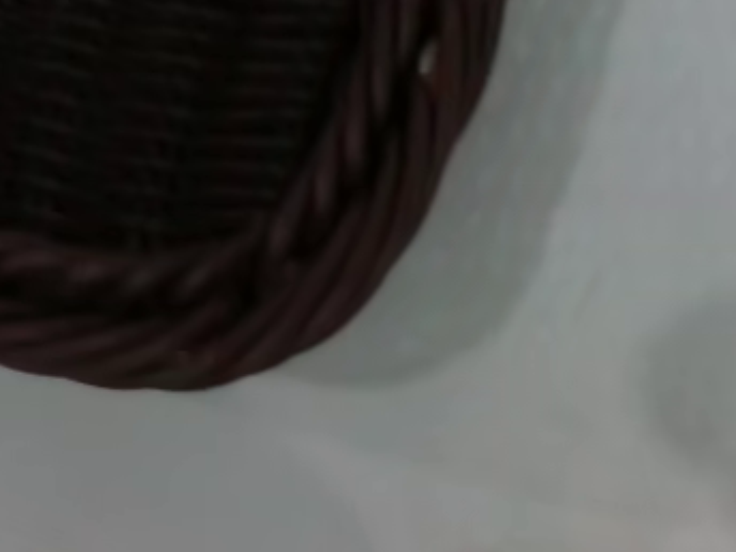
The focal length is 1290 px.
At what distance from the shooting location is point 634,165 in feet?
0.831

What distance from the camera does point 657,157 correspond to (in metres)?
0.254

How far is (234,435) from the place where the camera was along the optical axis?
0.780ft

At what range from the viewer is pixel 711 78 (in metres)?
0.258

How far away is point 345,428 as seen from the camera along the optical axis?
239 mm

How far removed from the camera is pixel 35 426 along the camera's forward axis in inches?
9.37

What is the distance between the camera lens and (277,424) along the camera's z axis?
0.782ft

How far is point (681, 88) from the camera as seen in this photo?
258mm
